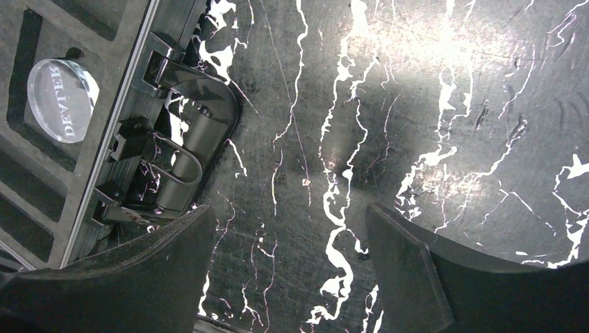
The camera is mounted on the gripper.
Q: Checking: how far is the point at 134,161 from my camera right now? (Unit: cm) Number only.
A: 24.4
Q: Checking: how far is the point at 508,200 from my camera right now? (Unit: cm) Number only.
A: 19.1
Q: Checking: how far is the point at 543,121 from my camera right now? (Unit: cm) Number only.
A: 17.4
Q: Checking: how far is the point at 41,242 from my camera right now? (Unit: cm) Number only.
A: 26.4
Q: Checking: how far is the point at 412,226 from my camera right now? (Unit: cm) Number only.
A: 10.7
